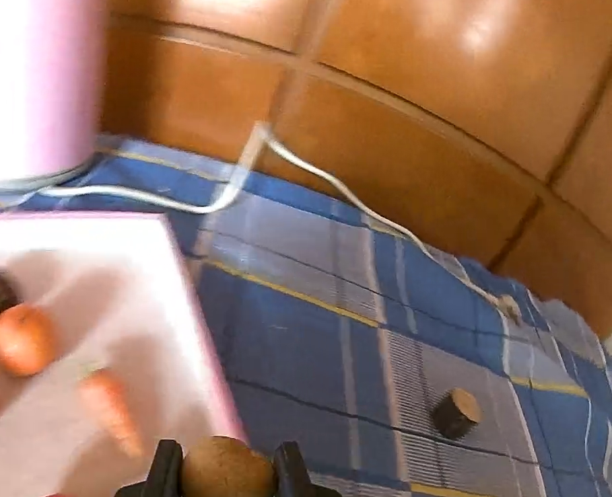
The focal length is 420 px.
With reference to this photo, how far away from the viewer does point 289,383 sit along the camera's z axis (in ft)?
0.86

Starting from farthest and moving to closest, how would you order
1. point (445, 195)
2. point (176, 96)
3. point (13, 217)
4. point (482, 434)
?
point (445, 195), point (176, 96), point (482, 434), point (13, 217)

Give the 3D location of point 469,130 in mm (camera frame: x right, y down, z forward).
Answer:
(216, -161, 499)

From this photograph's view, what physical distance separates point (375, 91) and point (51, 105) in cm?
35.3

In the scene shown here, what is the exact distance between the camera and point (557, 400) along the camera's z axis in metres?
0.39

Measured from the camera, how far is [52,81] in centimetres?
28.4

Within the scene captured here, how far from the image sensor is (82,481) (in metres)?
0.15

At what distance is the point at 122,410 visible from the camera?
0.572 feet

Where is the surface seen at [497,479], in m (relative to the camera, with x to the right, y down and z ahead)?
(0.165, 0.171, 0.272)

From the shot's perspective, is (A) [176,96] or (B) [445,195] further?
(B) [445,195]

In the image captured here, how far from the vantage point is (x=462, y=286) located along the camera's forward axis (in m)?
0.45

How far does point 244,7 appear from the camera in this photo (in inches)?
16.56

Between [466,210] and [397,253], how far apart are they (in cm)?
17.1

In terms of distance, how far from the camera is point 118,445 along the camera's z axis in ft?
0.56

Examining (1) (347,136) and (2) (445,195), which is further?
(2) (445,195)

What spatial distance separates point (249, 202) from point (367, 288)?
0.15 meters

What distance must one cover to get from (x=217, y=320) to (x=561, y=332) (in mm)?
567

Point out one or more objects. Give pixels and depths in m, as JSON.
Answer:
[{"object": "round brown fruit", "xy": [227, 475], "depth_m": 0.089}, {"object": "blue checked cloth", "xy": [364, 346], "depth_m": 0.330}]
